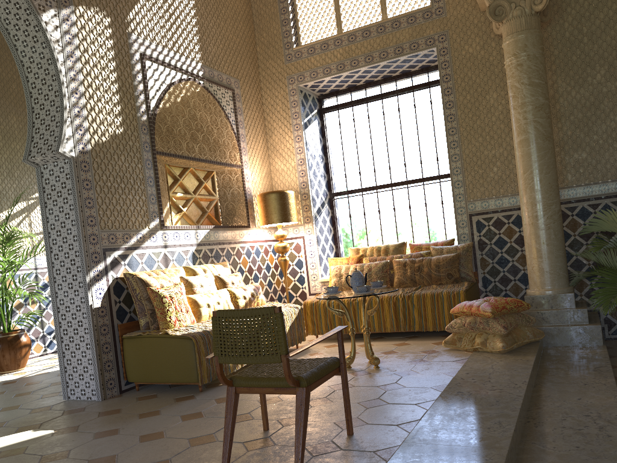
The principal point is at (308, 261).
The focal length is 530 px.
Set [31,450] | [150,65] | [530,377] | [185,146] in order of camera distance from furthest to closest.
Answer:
[185,146]
[150,65]
[530,377]
[31,450]

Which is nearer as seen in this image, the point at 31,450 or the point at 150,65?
the point at 31,450

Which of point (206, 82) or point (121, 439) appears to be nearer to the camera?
point (121, 439)

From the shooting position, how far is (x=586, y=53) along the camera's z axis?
27.9ft

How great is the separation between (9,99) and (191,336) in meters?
8.40

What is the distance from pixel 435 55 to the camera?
9963 millimetres

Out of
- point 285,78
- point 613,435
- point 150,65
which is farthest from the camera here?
point 285,78

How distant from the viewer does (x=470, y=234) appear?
9.46 metres

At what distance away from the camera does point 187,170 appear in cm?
915

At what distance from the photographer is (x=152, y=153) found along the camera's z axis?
26.4 feet

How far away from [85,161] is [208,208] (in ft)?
9.59

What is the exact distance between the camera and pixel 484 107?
9223mm

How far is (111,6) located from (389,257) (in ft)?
19.5

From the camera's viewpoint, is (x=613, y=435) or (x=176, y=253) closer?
(x=613, y=435)

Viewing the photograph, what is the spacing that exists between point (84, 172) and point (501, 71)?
6.87 metres

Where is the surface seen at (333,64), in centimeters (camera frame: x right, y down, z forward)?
(49, -383, 1041)

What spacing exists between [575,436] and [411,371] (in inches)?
89.8

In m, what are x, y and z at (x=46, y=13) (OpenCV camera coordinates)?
(-3.24, -3.07, 6.61)

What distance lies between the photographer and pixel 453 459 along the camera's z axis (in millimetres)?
3775

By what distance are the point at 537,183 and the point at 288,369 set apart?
5.88 m

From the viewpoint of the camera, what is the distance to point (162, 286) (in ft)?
23.9

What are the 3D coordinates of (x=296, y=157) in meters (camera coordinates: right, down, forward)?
(-0.24, -2.12, 10.90)

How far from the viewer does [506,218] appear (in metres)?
9.19
